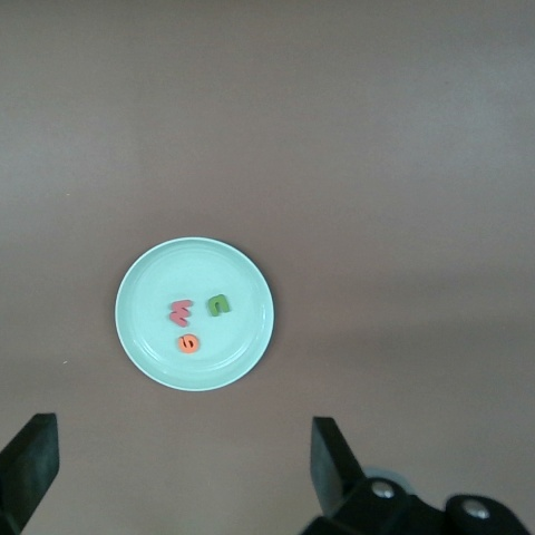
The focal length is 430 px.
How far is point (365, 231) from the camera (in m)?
0.536
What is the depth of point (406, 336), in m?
0.556
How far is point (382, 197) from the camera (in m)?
0.529
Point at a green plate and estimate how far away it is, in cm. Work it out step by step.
Location: (149, 300)
Edges: (115, 314), (274, 314)
Apparent size = 274 - 115 = 159 px
True size: about 19.9 cm
Depth = focal length * true size / apparent size = 430 * 19.9 / 159 = 53.8 cm
